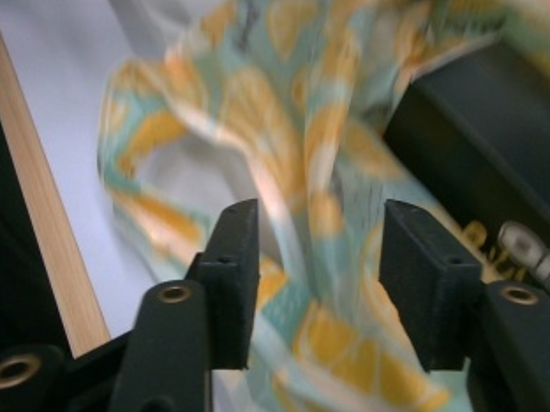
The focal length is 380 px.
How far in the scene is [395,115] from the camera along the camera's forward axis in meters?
0.150

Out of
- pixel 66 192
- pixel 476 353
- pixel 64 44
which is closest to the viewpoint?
pixel 476 353

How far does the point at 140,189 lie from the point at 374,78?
0.110m

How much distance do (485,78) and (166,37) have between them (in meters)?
0.160

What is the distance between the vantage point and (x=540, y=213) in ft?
0.370

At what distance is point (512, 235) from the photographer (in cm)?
12.4

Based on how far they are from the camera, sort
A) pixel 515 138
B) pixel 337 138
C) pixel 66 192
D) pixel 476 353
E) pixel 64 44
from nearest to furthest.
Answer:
1. pixel 476 353
2. pixel 515 138
3. pixel 337 138
4. pixel 66 192
5. pixel 64 44

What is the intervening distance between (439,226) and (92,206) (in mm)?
139

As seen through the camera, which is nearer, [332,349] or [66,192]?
[332,349]

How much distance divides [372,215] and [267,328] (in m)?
0.056

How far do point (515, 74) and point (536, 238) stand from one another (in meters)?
0.062

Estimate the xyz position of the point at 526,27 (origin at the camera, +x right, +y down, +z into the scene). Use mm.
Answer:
(105, -75, 155)

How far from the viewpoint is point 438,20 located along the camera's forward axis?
163 mm

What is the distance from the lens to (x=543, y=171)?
0.117 metres

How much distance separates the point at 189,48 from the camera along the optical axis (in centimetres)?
17.5

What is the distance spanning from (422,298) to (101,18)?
0.743 ft

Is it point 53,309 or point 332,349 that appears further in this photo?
point 53,309

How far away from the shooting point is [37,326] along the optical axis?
0.219 m

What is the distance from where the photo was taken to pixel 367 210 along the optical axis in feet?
0.465

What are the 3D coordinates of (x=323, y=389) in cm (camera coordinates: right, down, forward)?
(1.7, 6.4, 13.2)

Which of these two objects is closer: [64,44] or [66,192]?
[66,192]

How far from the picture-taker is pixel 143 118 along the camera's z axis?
6.86 inches

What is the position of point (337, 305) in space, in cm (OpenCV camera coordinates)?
(2.3, 3.6, 13.8)
